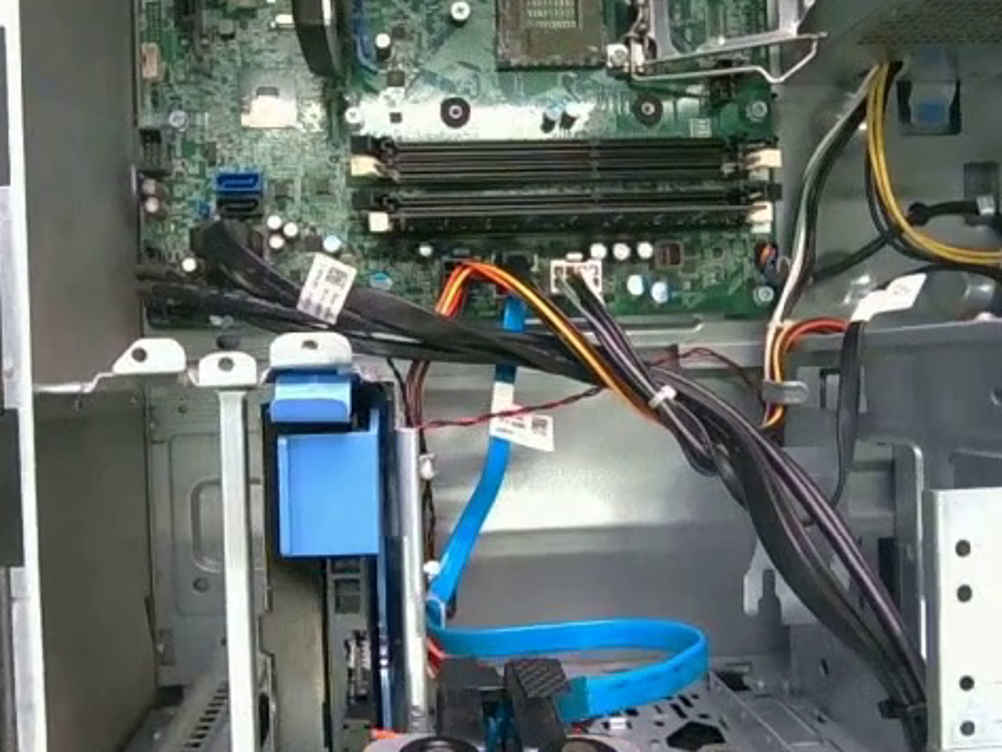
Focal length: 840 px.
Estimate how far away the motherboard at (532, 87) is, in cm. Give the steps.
Physical span: about 24.2 cm
Edge pixels: (140, 87), (770, 87)
Span in the image = 770 - 140 = 630 px
Distance = focal length * physical span / span in the image = 840 * 24.2 / 630 = 32.3 cm
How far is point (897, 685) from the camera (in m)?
0.211
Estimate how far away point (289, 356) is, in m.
0.178
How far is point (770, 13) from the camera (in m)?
0.320
